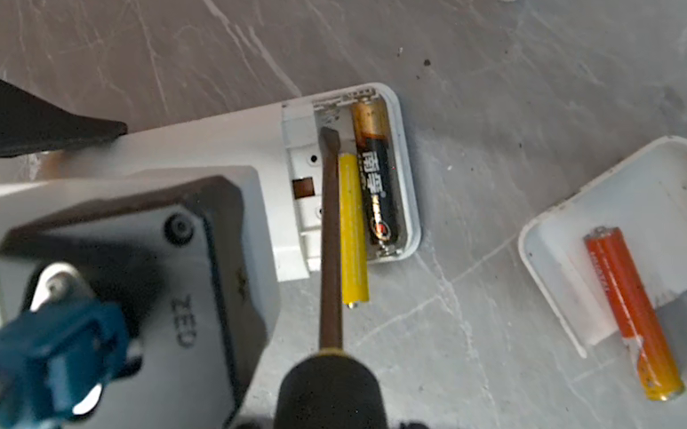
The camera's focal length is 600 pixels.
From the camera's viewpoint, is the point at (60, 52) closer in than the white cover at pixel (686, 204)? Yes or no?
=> no
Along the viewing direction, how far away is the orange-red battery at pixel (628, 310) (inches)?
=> approx. 7 inches
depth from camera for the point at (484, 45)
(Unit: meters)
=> approx. 0.19 meters
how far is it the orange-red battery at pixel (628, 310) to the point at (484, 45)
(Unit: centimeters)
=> approx. 8 centimeters
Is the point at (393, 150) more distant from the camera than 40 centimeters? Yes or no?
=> no
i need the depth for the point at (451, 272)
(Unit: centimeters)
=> approx. 20 centimeters
